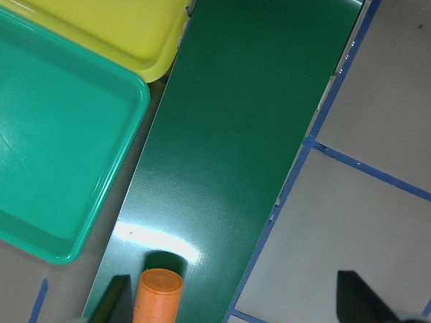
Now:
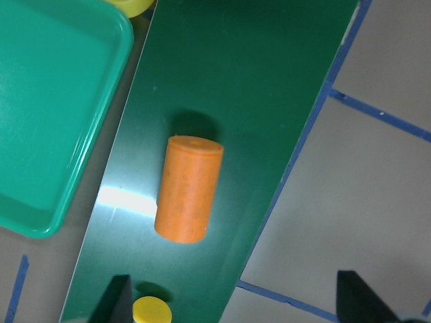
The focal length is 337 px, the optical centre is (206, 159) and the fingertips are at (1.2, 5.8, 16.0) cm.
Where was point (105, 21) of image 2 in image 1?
[127, 85]
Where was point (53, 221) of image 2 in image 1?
[73, 249]
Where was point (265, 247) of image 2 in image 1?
[257, 278]
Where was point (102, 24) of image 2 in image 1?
[125, 87]
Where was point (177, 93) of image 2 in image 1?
[184, 145]
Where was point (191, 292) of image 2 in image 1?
[189, 312]
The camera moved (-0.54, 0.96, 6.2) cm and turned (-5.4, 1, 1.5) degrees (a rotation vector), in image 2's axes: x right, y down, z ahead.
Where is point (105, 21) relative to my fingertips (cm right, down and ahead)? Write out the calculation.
Same point in image 1: (127, 85)
Lens distortion: small
With the camera's turn undone = (127, 85) rotated by (5.4, -1, -1.5) degrees = (116, 53)
Shift in y = 53 - 21 = 32 px
Pixels from centre = 53 - 159 = -106 px
Depth = (focal length * move down - pixels from centre * move ahead) / shift = (337 * 0.96 - (-106) * 6.2) / 32 = (323.52 - (-657.2)) / 32 = 980.72 / 32 = 30.6 cm
Right of the camera = (x - centre x) * depth / focal length = (105 - 206) * 30.6 / 337 = -9.2 cm
Down from the camera = (y - centre y) * depth / focal length = (21 - 159) * 30.6 / 337 = -12.5 cm
Offset = (right, down, depth) - fingertips = (-9.2, -12.5, 30.6) - (1.2, 5.8, 16.0) = (-10.4, -18.3, 14.6) cm
Between the fingers? no
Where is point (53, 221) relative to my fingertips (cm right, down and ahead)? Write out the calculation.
Same point in image 1: (73, 249)
Lens distortion: small
With the camera's turn undone = (73, 249) rotated by (5.4, -1, -1.5) degrees = (71, 220)
Shift in x = 71 - 53 = 18 px
Pixels from centre = 71 - 206 = -135 px
Depth = (focal length * move right - pixels from centre * move ahead) / shift = (337 * (-0.54) - (-135) * 6.2) / 18 = (-181.98 - (-837)) / 18 = 655.02 / 18 = 36.4 cm
Right of the camera = (x - centre x) * depth / focal length = (53 - 206) * 36.4 / 337 = -16.5 cm
Down from the camera = (y - centre y) * depth / focal length = (221 - 159) * 36.4 / 337 = 6.7 cm
Offset = (right, down, depth) - fingertips = (-16.5, 6.7, 36.4) - (1.2, 5.8, 16.0) = (-17.7, 0.9, 20.4) cm
Between the fingers? no
